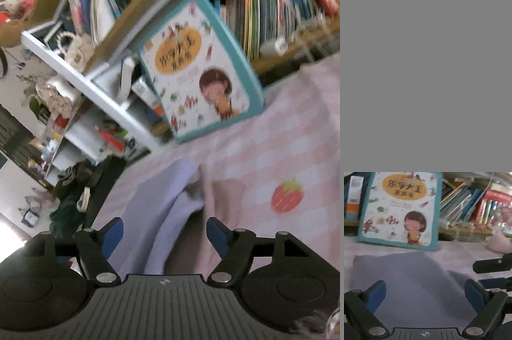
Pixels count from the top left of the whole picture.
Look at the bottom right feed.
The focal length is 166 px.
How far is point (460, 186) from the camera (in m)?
0.625
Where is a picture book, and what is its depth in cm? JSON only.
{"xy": [401, 204], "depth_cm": 49.0}
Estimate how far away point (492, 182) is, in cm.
69.4
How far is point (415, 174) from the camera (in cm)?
51.5
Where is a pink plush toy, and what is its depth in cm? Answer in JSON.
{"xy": [501, 242], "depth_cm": 59.7}
